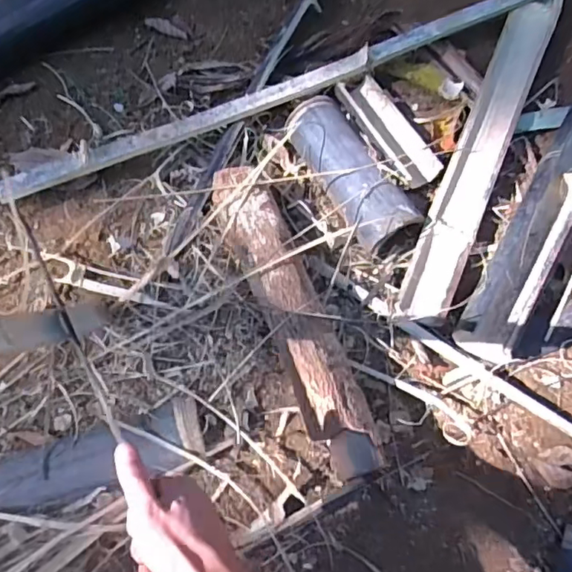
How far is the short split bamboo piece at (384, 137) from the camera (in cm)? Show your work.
Edges: (340, 83), (423, 185)
Actual size ≈ 19.6 cm
Size in the image = √((423 - 340)² + (185 - 83)²) = 132 px
Focal length ≈ 550 px
Distance = focal length × actual size / size in the image = 550 × 19.6 / 132 = 81.7 cm
